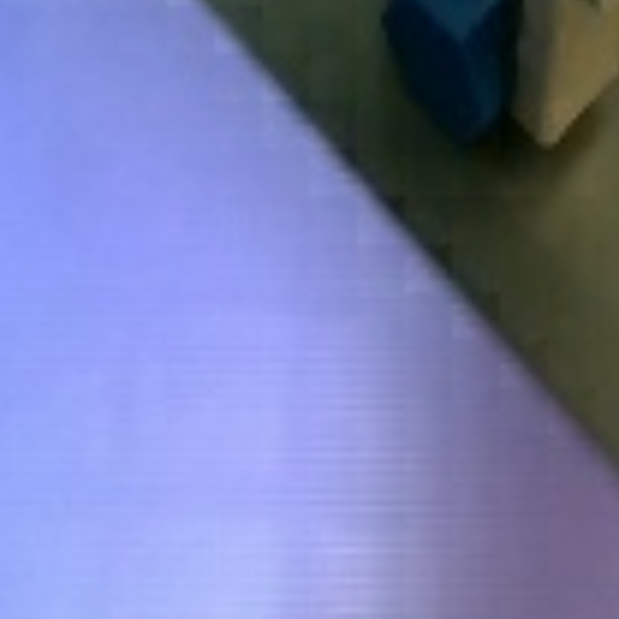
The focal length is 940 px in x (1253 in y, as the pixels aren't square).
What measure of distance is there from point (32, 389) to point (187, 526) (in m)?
0.016

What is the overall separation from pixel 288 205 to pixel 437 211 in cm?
6.4

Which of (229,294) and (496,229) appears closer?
(229,294)

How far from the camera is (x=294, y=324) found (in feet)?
0.257

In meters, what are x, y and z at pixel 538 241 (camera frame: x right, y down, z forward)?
(0.035, -0.008, 0.139)

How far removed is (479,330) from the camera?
0.076 meters

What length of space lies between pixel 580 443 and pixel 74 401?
40mm

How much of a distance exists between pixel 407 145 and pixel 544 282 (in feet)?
0.092

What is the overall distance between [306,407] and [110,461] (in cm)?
1.5

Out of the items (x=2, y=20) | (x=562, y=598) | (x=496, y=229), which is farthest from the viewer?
(x=496, y=229)

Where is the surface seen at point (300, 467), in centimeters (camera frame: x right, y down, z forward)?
(0.0, 0.9, 7.4)

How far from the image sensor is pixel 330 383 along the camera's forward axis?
76 millimetres

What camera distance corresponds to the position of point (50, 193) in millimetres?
86

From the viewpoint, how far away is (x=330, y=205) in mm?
82

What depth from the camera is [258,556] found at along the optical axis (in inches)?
2.83

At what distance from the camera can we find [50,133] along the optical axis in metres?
0.088

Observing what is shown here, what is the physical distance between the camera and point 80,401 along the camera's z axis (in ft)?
0.257

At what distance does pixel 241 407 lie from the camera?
0.251ft

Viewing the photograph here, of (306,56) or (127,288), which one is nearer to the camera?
(127,288)

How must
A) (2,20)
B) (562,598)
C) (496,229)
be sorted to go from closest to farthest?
1. (562,598)
2. (2,20)
3. (496,229)

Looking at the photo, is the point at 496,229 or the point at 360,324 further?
the point at 496,229

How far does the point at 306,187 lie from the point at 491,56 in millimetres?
64

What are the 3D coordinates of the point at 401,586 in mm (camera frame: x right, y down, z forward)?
(7, 15, 70)
